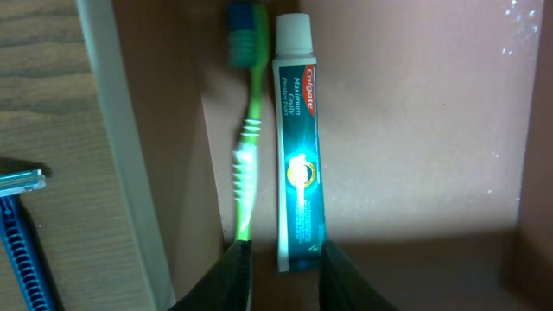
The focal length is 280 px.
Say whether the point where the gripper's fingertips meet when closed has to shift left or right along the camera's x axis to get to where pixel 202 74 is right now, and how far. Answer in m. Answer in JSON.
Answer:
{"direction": "left", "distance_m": 0.038}

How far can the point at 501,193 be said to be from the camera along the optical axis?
0.174 m

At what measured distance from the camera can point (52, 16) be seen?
0.451ft

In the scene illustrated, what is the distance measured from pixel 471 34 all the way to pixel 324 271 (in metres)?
0.152

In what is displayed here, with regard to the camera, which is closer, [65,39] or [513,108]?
[65,39]

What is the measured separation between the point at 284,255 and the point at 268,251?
20mm

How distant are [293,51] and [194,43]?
0.050 metres

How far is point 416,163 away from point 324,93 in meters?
0.070

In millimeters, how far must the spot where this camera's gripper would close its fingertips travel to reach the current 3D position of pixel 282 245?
64

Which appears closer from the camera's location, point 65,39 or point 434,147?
point 65,39

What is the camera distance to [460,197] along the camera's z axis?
0.174 m

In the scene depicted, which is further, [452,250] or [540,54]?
[452,250]

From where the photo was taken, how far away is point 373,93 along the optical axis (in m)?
0.154

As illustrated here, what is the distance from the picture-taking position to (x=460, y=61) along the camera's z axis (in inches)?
5.97

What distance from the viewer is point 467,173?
170 mm

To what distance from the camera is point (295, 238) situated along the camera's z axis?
155 millimetres

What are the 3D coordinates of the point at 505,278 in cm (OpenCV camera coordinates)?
(15.5, 8.4, 18.9)

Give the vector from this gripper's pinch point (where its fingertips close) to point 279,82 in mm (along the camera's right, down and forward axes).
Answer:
(2, -69, 41)

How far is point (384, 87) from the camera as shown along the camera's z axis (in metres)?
0.153

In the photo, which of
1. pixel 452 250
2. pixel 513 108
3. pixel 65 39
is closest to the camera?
pixel 65 39

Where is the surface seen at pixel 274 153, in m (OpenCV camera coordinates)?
(-0.002, -0.001, 0.158)

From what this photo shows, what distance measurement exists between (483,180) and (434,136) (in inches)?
1.80

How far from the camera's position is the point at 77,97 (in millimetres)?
148

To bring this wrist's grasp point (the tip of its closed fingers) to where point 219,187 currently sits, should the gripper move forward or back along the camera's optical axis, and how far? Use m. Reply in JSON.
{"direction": "forward", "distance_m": 0.068}

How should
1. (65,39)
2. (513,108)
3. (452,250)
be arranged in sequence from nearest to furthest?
(65,39) → (513,108) → (452,250)

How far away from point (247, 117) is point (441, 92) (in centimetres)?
10.9

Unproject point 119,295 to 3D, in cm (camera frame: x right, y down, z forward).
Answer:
(-10.3, 9.1, 18.1)
